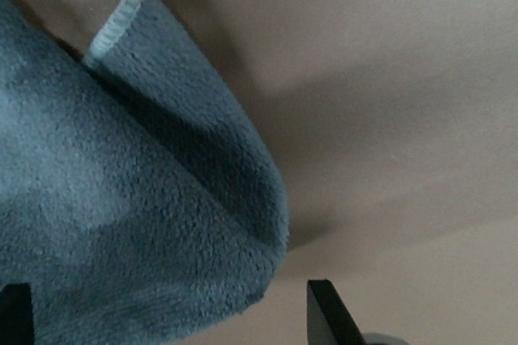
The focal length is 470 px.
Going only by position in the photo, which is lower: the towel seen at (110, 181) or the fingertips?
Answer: the fingertips
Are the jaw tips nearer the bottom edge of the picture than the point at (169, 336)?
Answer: no
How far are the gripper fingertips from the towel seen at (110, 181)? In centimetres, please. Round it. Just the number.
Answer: 4
